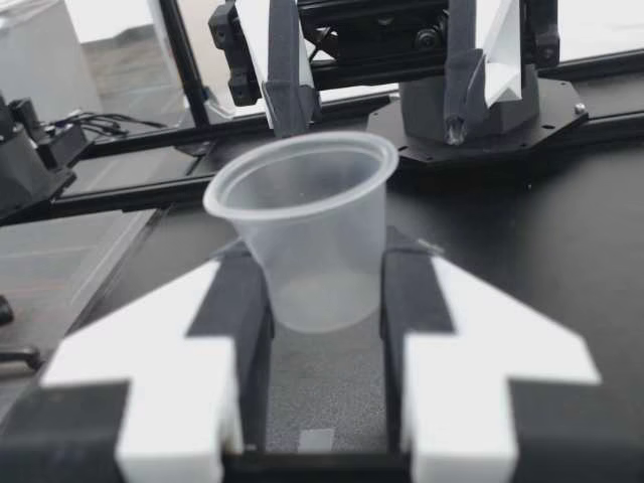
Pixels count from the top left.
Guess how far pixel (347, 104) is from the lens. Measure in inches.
Roughly 30.4 in from the viewpoint.
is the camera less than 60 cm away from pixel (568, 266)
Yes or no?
yes
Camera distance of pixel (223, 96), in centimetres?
Roughly 85.0 cm.
